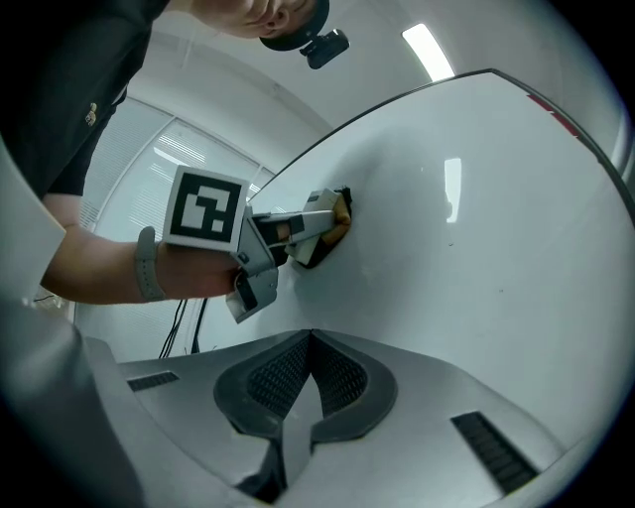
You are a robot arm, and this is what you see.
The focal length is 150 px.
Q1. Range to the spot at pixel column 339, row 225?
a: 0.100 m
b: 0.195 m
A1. b

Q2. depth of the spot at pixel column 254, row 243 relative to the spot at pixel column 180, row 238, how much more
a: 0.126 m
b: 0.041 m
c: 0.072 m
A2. b

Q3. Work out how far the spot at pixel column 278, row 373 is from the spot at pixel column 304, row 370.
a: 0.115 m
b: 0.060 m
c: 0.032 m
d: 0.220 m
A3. c

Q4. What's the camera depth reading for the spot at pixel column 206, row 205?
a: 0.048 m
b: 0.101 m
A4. b

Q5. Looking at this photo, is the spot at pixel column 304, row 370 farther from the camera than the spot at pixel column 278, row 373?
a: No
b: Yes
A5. b

